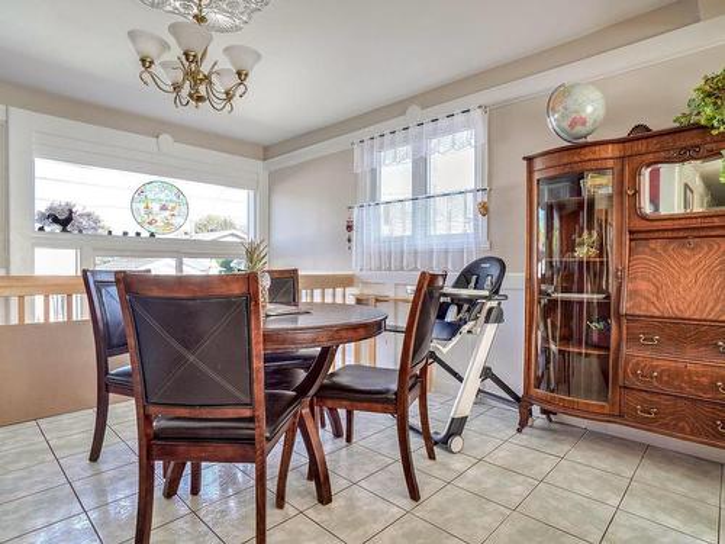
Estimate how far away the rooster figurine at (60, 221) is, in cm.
359.0
